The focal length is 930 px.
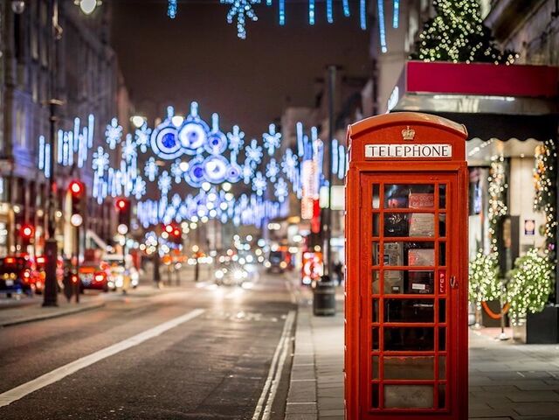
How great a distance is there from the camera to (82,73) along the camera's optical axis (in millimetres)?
73562

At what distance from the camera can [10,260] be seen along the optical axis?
128ft

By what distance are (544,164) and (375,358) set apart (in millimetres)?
10288

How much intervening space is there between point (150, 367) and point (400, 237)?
24.8 feet

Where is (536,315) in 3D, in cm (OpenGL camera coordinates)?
(448, -183, -1627)

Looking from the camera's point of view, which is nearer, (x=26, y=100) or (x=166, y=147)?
(x=166, y=147)

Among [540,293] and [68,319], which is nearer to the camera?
[540,293]

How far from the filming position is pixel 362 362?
27.6 feet

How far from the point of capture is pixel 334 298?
27.2 metres

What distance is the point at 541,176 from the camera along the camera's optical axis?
17969 millimetres

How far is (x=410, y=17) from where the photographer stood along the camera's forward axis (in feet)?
137

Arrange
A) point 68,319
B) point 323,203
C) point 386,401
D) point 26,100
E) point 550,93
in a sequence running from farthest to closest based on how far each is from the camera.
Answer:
point 26,100, point 323,203, point 68,319, point 550,93, point 386,401

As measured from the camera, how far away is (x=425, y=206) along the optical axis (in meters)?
8.34

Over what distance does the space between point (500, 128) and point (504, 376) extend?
4556 mm

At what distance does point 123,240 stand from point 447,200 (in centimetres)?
3884

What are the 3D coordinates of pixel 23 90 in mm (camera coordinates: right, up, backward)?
(-15459, 7190, -56281)

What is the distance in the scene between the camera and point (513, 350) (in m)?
15.7

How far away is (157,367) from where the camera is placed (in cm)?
1476

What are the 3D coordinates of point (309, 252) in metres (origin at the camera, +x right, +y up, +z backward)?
(1.36, -1.91, -42.00)

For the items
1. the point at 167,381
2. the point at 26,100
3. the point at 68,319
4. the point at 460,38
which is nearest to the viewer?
the point at 167,381

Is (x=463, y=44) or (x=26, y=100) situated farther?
(x=26, y=100)

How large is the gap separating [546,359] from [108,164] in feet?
222

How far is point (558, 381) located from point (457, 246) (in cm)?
449
